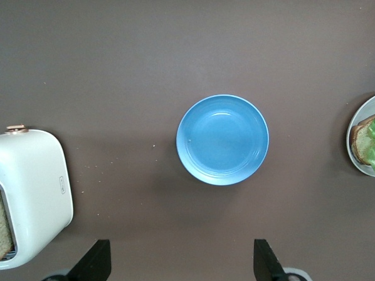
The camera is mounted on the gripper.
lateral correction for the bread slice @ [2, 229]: Left
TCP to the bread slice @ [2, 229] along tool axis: 216 millimeters
